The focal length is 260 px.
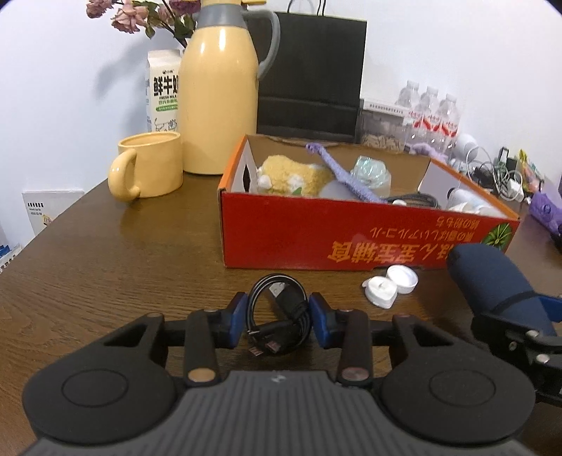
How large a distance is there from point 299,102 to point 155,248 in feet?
1.36

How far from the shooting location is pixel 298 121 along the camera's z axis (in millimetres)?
510

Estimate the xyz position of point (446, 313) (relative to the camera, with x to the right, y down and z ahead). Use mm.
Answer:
(144, 68, 186)

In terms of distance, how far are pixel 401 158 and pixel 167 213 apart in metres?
0.37

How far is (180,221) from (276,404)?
26.4 centimetres

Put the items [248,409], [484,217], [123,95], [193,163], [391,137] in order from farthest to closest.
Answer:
[123,95]
[391,137]
[193,163]
[484,217]
[248,409]

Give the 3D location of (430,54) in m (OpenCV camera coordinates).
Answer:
(0.399, -0.475, 0.485)

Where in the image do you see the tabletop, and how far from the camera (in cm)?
[123,263], 21.2 cm

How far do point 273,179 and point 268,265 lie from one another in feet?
0.29

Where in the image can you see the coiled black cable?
(279,315)

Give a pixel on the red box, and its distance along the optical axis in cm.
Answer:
[351,239], 20.4 cm

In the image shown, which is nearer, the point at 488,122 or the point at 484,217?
the point at 484,217

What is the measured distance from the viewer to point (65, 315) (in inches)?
5.86

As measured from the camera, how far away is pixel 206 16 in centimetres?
29.8

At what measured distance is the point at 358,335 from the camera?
3.17 inches

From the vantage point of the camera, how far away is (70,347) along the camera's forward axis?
12.7 cm

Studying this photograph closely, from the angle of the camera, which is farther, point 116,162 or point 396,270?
point 116,162

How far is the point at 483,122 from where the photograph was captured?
0.56 metres

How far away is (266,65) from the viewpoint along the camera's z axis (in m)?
0.34

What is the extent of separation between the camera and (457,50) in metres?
0.46
